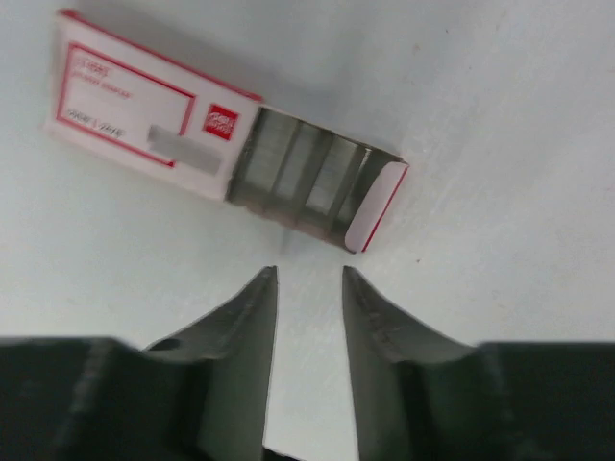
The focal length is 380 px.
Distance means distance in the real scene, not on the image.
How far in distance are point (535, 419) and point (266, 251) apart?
12.9cm

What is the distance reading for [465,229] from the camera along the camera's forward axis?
0.489 ft

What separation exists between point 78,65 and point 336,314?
132mm

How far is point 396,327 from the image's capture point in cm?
8.6

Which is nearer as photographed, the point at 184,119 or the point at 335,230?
the point at 184,119

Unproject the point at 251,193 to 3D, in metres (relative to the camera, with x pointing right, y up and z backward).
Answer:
(-0.023, 0.015, -0.140)

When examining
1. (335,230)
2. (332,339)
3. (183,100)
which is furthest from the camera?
(332,339)

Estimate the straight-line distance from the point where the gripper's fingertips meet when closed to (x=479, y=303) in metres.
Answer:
0.076

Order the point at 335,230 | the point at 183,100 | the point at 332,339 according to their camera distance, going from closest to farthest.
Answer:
the point at 183,100 < the point at 335,230 < the point at 332,339

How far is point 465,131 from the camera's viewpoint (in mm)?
135

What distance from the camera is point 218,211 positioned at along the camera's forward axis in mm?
147

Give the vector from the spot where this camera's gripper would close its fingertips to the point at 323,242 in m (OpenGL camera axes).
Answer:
(0.006, 0.013, -0.003)

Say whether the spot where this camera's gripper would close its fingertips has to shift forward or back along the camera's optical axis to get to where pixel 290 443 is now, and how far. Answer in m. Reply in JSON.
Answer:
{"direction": "forward", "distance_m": 0.047}

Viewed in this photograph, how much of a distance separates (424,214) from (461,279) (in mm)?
35

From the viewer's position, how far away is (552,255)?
153 mm

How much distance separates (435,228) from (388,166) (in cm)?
3.3

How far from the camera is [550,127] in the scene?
5.26 inches

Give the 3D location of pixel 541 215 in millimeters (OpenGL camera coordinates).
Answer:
(90, 7, -147)

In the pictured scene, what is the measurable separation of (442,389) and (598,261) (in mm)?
153

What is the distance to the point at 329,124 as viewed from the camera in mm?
135

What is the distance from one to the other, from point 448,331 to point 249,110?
0.125 m

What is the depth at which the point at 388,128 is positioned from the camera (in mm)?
135

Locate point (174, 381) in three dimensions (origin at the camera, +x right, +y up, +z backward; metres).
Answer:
(-0.016, -0.018, -0.044)

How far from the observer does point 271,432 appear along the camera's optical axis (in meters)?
0.194

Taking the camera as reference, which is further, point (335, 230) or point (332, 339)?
point (332, 339)

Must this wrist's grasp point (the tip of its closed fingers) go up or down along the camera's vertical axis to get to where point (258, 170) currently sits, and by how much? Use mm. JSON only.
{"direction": "up", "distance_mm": 40}
